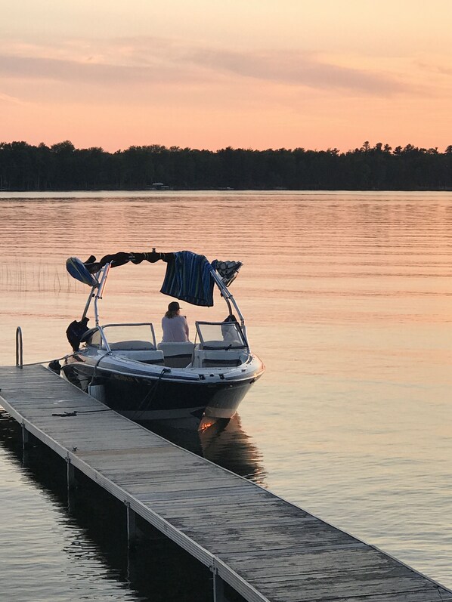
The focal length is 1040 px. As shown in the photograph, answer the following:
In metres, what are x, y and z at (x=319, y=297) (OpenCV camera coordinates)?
(3.81, -0.12, 42.31)

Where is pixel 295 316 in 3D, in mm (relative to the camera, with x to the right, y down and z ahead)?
(2446, 555, 36312)

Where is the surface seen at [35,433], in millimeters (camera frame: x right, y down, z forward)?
(-3086, 2151, 16781)

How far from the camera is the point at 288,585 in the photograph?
984 centimetres

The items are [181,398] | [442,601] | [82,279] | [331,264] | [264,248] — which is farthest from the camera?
[264,248]

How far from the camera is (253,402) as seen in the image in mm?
22422

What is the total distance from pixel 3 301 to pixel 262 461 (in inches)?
967

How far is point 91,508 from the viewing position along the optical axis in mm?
15008

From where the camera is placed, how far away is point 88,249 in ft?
226

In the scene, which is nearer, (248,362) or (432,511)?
(432,511)

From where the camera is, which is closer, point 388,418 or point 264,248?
point 388,418

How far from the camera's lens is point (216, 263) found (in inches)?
852

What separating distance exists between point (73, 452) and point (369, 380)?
37.9 ft

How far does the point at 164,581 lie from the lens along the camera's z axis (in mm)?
12148

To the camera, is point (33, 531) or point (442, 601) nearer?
point (442, 601)

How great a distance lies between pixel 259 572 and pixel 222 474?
12.2 ft

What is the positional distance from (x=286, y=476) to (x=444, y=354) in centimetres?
1324

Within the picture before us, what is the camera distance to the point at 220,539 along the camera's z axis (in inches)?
436

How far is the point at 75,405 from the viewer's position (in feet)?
61.0

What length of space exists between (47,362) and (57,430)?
22.7 feet

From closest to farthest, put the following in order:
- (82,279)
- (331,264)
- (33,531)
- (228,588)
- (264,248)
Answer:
(228,588) < (33,531) < (82,279) < (331,264) < (264,248)

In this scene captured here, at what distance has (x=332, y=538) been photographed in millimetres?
11203

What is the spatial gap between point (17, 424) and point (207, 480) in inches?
309
